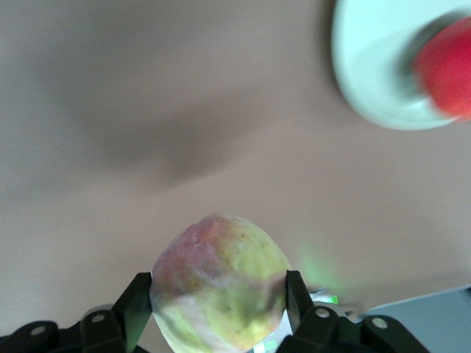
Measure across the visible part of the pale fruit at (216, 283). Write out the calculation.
Physical size ≈ 6.3 cm
Endpoints: (151, 283), (284, 283)
Size in pixels = 284 - 151 = 133 px
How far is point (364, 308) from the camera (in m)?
0.721
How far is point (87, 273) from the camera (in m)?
0.446
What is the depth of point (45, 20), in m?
0.206
